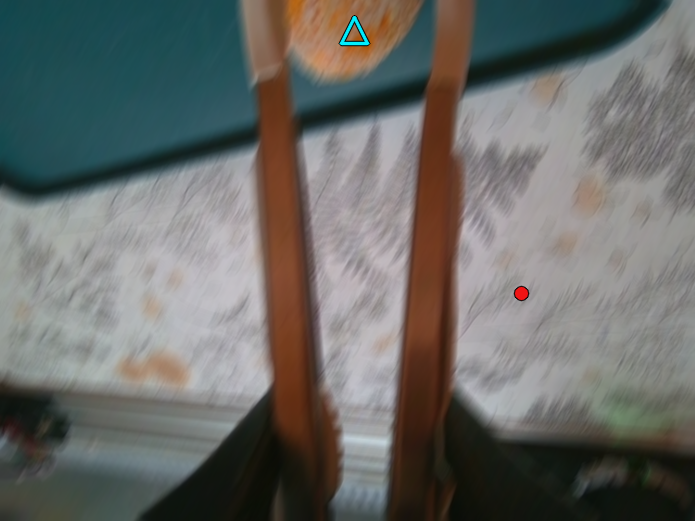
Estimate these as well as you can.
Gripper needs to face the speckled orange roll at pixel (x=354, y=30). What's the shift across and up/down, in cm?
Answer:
0.0 to the left / 7.9 up
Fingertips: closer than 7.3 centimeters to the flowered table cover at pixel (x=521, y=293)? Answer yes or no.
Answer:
no
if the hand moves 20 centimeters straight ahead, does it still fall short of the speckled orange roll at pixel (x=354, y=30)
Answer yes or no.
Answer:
no
